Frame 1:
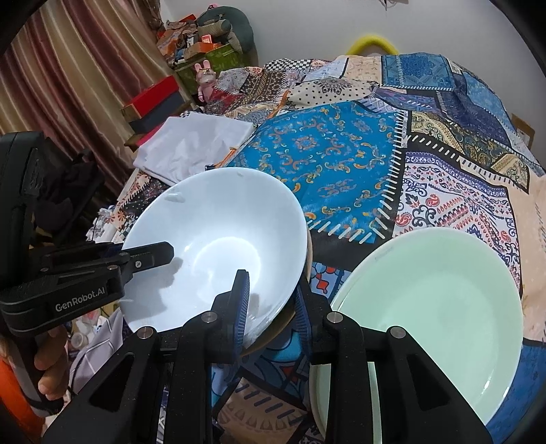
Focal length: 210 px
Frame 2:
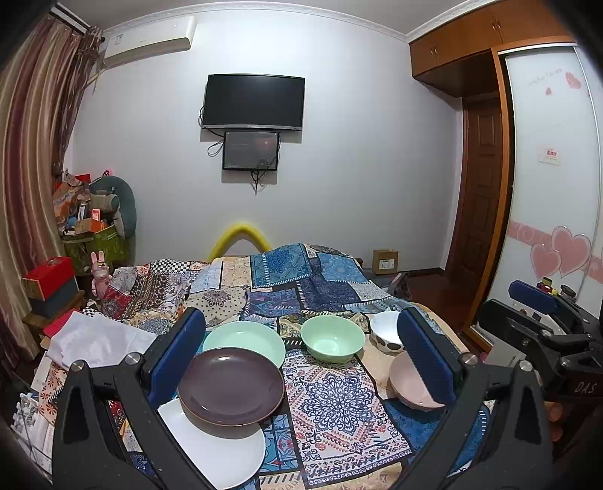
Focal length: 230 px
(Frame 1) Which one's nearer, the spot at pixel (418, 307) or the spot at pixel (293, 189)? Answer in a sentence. Pretty sure it's the spot at pixel (418, 307).
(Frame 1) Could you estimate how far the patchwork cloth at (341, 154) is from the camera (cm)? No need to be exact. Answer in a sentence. The depth is 24 centimeters.
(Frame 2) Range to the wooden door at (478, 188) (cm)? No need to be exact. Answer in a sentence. It's 169 centimeters away.
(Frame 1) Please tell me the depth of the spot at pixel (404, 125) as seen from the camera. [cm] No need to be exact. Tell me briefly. 23 centimeters, roughly.
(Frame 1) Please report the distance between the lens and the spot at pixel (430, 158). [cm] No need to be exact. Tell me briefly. Estimated at 19 centimeters.
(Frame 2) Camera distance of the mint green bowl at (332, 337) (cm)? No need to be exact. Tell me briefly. Roughly 52 centimeters.
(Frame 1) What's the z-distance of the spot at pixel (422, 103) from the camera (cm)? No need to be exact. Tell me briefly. Approximately 28 centimeters.
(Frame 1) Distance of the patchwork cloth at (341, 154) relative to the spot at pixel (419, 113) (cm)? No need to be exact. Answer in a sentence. It comes to 16 centimeters.
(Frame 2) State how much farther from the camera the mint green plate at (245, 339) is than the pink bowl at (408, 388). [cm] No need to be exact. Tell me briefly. Just about 14 centimeters.
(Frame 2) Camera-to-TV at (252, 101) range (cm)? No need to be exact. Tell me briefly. Somewhere near 139 centimeters.
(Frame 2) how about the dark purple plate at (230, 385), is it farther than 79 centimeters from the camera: no
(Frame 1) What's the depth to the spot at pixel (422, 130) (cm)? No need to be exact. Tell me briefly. Roughly 20 centimeters.
